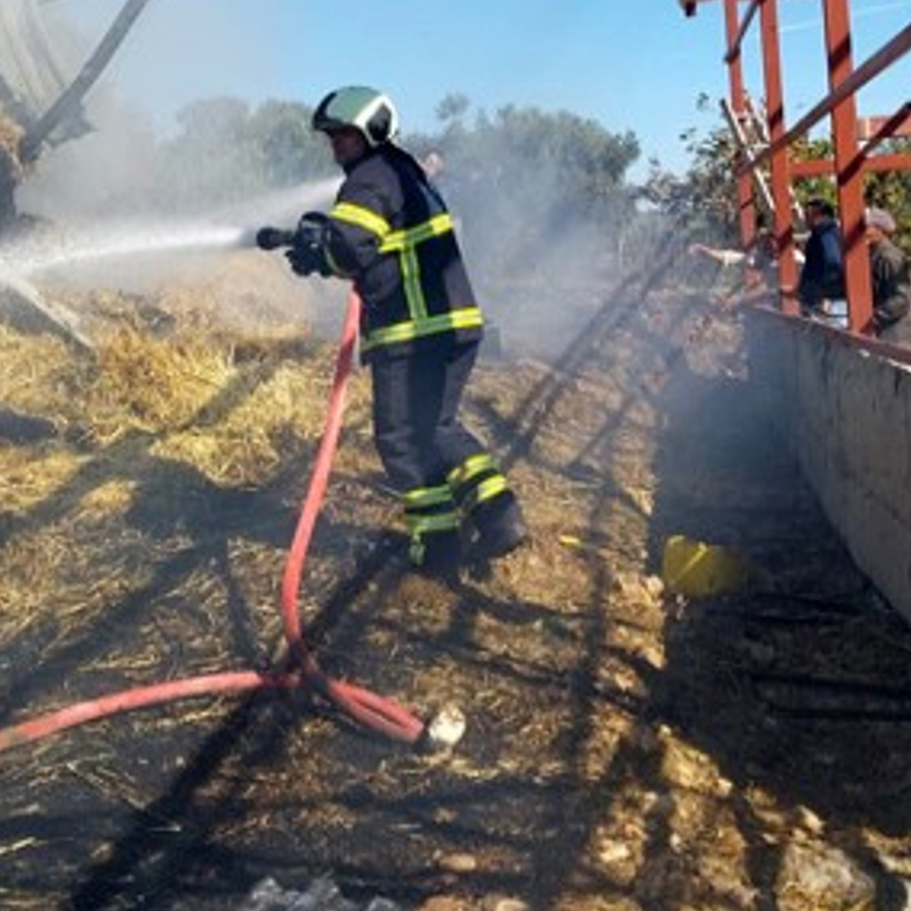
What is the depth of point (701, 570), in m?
4.859
